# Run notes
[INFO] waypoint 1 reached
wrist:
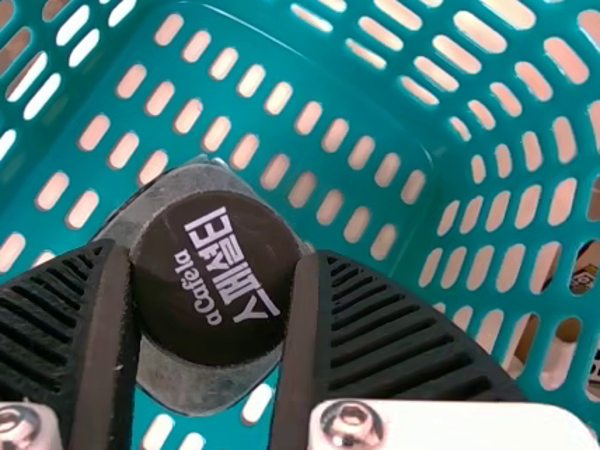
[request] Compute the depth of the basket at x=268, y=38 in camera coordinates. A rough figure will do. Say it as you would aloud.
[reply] Three hundred eight millimetres.
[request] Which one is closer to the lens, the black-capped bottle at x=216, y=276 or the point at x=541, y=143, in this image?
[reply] The black-capped bottle at x=216, y=276.
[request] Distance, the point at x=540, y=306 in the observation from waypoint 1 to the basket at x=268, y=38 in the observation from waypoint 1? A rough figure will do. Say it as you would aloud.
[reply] One hundred ninety-nine millimetres.
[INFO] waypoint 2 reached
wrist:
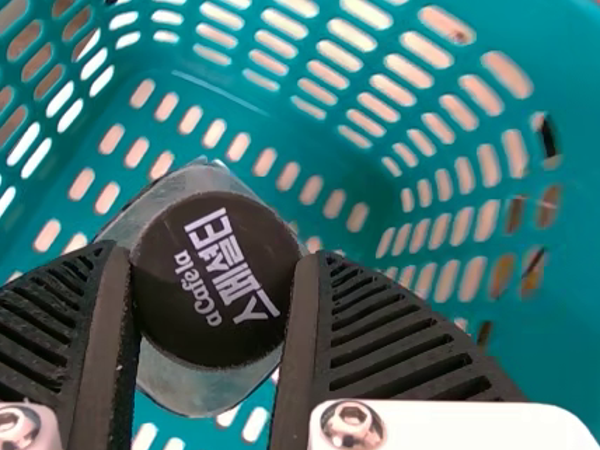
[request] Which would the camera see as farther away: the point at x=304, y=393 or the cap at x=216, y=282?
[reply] The cap at x=216, y=282.
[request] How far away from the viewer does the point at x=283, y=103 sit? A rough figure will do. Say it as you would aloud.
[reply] Three hundred fifty millimetres.
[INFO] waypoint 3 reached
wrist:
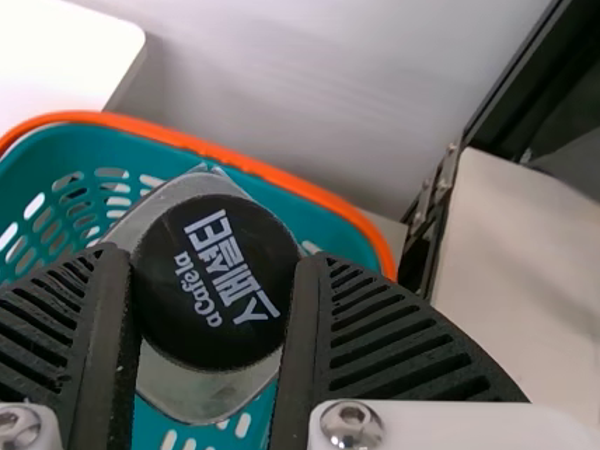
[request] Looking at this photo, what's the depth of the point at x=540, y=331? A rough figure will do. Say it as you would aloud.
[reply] Four hundred sixteen millimetres.
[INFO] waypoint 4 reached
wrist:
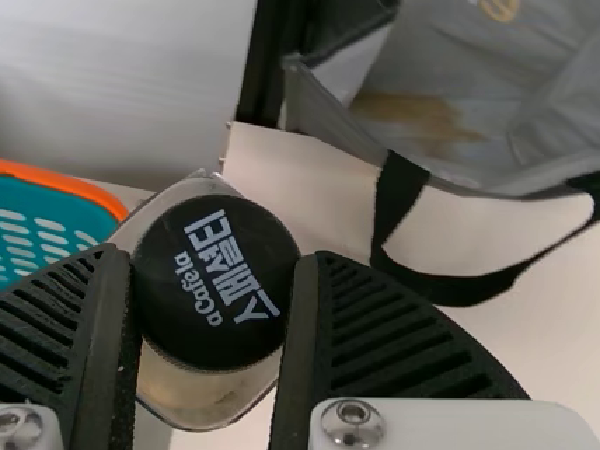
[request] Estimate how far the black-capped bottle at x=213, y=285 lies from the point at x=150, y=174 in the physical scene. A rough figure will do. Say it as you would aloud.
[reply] Eight hundred eleven millimetres.
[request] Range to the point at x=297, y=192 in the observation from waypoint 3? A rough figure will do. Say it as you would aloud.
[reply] Three hundred eighty-three millimetres.
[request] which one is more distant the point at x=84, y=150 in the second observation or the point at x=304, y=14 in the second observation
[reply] The point at x=84, y=150 in the second observation.
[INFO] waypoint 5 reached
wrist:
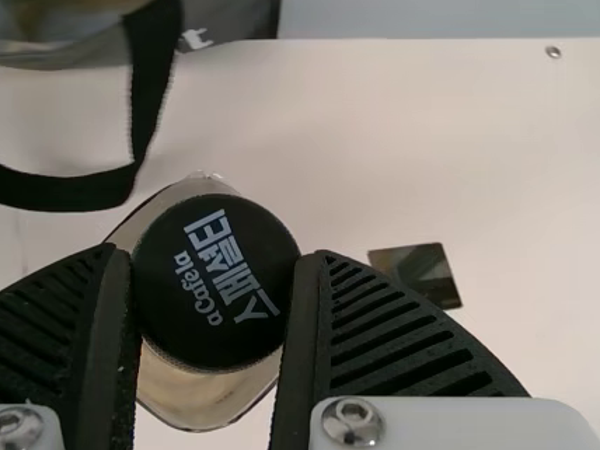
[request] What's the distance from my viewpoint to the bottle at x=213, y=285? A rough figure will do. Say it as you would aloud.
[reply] One hundred seventeen millimetres.
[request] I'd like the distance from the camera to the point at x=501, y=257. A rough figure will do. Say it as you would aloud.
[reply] Four hundred thirty-three millimetres.
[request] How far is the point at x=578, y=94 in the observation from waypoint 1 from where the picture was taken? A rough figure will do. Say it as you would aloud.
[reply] Two hundred thirty-one millimetres.
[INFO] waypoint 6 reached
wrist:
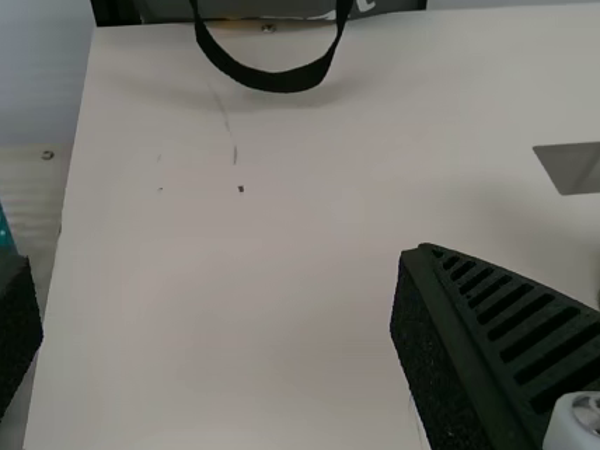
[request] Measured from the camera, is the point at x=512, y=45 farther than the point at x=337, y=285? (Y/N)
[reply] Y.
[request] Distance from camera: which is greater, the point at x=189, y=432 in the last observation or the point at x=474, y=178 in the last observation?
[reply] The point at x=474, y=178 in the last observation.
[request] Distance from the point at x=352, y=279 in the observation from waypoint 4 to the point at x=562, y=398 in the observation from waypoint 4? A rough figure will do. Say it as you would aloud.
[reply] Four hundred one millimetres.
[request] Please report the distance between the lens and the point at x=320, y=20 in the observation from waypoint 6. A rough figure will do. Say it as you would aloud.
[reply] Five hundred thirty-seven millimetres.
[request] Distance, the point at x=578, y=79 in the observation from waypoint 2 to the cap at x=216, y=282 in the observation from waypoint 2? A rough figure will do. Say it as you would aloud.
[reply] One hundred eighty millimetres.
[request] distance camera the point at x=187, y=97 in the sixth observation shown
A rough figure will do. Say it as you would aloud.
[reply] Four hundred fifty-seven millimetres.
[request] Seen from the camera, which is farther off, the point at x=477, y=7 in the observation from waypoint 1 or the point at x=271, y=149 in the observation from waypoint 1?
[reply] The point at x=271, y=149 in the observation from waypoint 1.
